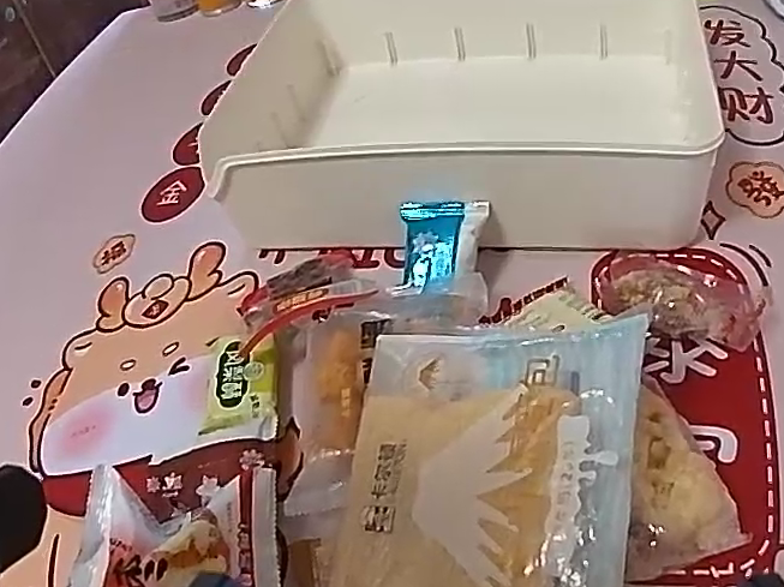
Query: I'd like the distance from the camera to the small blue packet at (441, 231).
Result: 40.4 centimeters.
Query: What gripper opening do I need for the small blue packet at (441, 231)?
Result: 4.1 centimeters.
